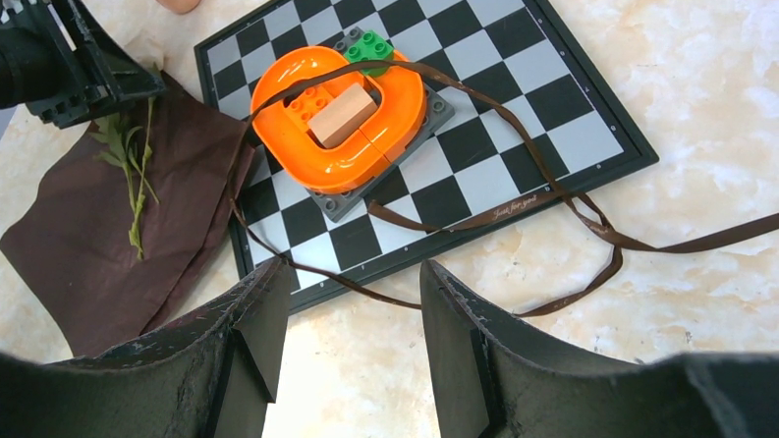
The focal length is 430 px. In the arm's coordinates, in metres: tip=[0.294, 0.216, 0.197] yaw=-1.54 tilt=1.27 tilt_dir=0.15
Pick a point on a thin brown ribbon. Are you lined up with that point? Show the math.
Thin brown ribbon: pixel (749, 231)
Where the gripper would land if lowered vertically: (443, 325)
Gap right in the picture ≈ 0.195 m
Gap up in the picture ≈ 0.049 m
Picture right, in the arm's axes = (cos(yaw), sin(yaw)) = (cos(-1.54), sin(-1.54)) = (0.031, -1.000)
Picture up, in the arm's axes = (-sin(yaw), cos(yaw)) = (1.000, 0.031)
Move = gap right × picture right + gap up × picture up = 0.195 × (0.031, -1.000) + 0.049 × (1.000, 0.031) = (0.055, -0.193) m
Target = tip + move = (0.294, 0.216) + (0.055, -0.193) = (0.349, 0.023) m
Distance to move = √(0.055² + (-0.193)²) = 0.201 m
Lined up (within 0.02 m)? 0.201 ≥ 0.02, so no
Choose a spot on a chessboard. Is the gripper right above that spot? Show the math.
Chessboard: pixel (471, 23)
Where the gripper would land if lowered vertically: (443, 325)
Gap right in the picture ≈ 0.045 m
Gap up in the picture ≈ 0.237 m
Picture right, in the arm's axes = (cos(yaw), sin(yaw)) = (cos(-1.54), sin(-1.54)) = (0.031, -1.000)
Picture up, in the arm's axes = (-sin(yaw), cos(yaw)) = (1.000, 0.031)
Move = gap right × picture right + gap up × picture up = 0.045 × (0.031, -1.000) + 0.237 × (1.000, 0.031) = (0.238, -0.038) m
Target = tip + move = (0.294, 0.216) + (0.238, -0.038) = (0.532, 0.178) m
Distance to move = √(0.238² + (-0.038)²) = 0.241 m
Lined up (within 0.02 m)? 0.241 ≥ 0.02, so no
